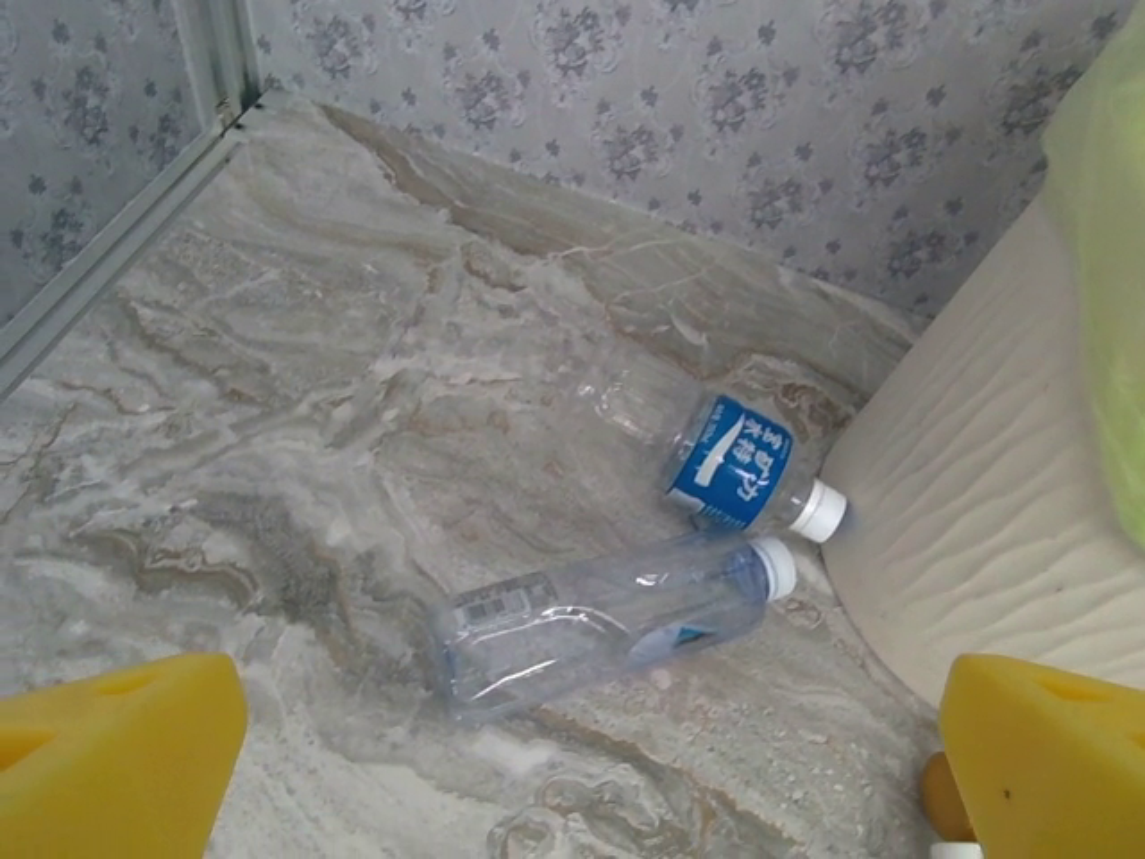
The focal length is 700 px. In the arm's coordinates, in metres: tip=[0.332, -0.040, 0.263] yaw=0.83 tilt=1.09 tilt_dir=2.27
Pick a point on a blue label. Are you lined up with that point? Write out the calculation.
Blue label: pixel (729, 475)
Where the gripper would land if it went straight down: (447, 854)
Offset right in the picture ≈ 0.119 m
Offset up in the picture ≈ 0.166 m
Picture right, in the arm's axes = (cos(yaw), sin(yaw)) = (cos(0.83), sin(0.83)) = (0.675, 0.738)
Picture up, in the arm's axes = (-sin(yaw), cos(yaw)) = (-0.738, 0.675)
Move = offset right * picture right + offset up * picture up = 0.119 * (0.675, 0.738) + 0.166 * (-0.738, 0.675) = (-0.042, 0.200) m
New position = tip + move = (0.332, -0.040) + (-0.042, 0.200) = (0.290, 0.160) m
Distance to move = sqrt((-0.042)^2 + 0.200^2) = 0.204 m
Lined up (within 0.02 m)? 0.204 >= 0.02, so no
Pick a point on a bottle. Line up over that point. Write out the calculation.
Bottle: pixel (534, 636)
Where the gripper would land if it went straight down: (447, 854)
Offset right in the picture ≈ 0.024 m
Offset up in the picture ≈ 0.076 m
Picture right, in the arm's axes = (cos(yaw), sin(yaw)) = (cos(0.83), sin(0.83)) = (0.675, 0.738)
Picture up, in the arm's axes = (-sin(yaw), cos(yaw)) = (-0.738, 0.675)
Move = offset right * picture right + offset up * picture up = 0.024 * (0.675, 0.738) + 0.076 * (-0.738, 0.675) = (-0.040, 0.069) m
New position = tip + move = (0.332, -0.040) + (-0.040, 0.069) = (0.292, 0.029) m
Distance to move = sqrt((-0.040)^2 + 0.069^2) = 0.080 m
Lined up already (within 0.02 m)? 0.080 >= 0.02, so no
